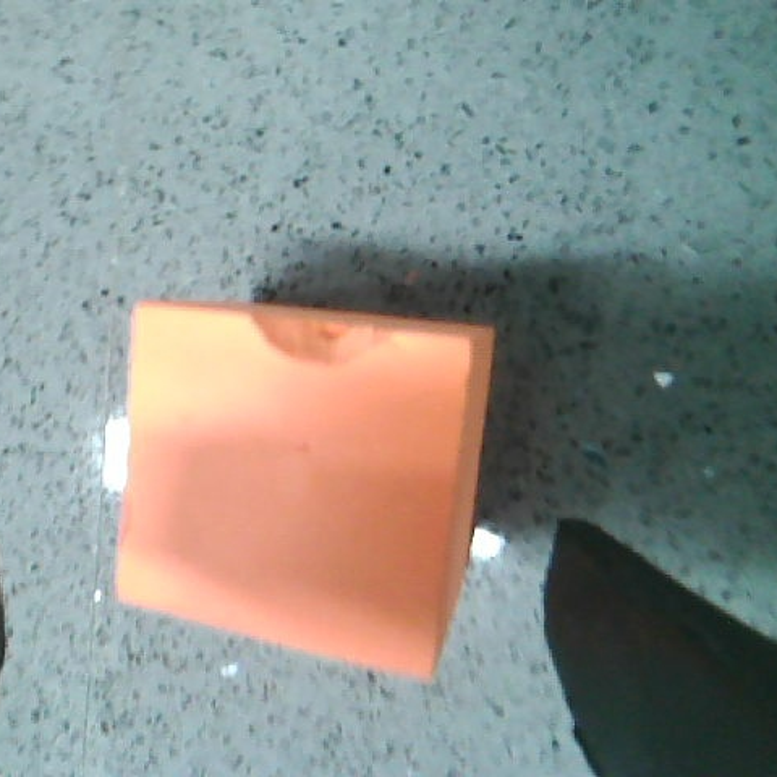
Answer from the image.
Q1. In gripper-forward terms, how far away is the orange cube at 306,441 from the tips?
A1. about 1.3 centimetres

